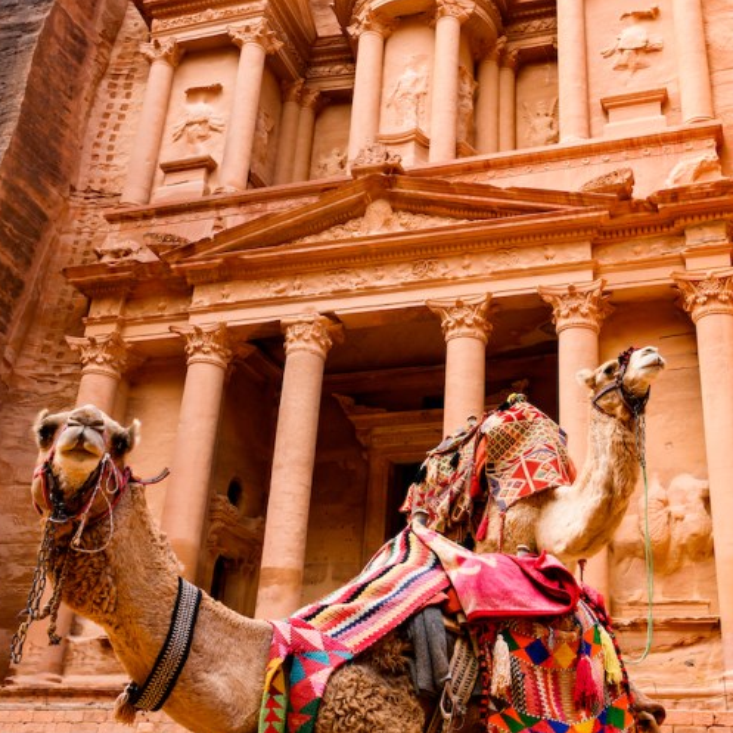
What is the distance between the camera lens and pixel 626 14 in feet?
55.2

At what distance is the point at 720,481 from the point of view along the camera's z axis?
1199 cm

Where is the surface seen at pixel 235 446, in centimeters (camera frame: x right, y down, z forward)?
(-217, 131, 1664)

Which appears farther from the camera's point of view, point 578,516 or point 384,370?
point 384,370

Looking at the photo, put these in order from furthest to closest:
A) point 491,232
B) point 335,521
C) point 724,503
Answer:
1. point 335,521
2. point 491,232
3. point 724,503

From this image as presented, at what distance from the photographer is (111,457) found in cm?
336

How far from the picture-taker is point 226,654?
11.5 ft

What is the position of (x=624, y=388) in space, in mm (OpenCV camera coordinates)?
(1034, 88, 3898)

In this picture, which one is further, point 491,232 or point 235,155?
point 235,155

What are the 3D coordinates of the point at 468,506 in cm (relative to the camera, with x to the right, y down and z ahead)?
(47, 64, 454)

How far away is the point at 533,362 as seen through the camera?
16.7 meters

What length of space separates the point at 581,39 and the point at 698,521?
8.92 m

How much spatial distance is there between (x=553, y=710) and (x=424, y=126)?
50.0ft

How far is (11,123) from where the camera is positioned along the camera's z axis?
58.9ft

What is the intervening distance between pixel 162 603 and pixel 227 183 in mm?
15221

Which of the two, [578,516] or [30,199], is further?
[30,199]

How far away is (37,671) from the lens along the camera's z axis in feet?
47.3

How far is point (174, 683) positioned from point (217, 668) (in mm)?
147

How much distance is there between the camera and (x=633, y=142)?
14853 millimetres

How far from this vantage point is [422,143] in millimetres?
17572

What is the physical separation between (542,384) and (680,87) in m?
5.40

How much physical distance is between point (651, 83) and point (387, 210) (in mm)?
5095

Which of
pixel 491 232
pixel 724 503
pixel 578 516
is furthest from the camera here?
pixel 491 232
